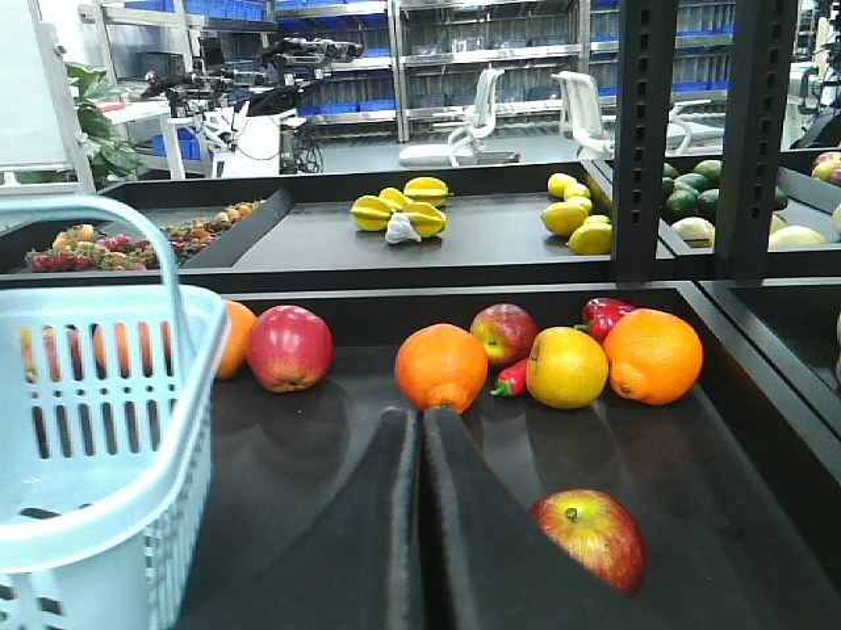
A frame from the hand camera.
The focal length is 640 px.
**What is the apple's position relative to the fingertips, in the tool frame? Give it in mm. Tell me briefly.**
104 mm right, 211 mm down and 219 mm forward to get there.

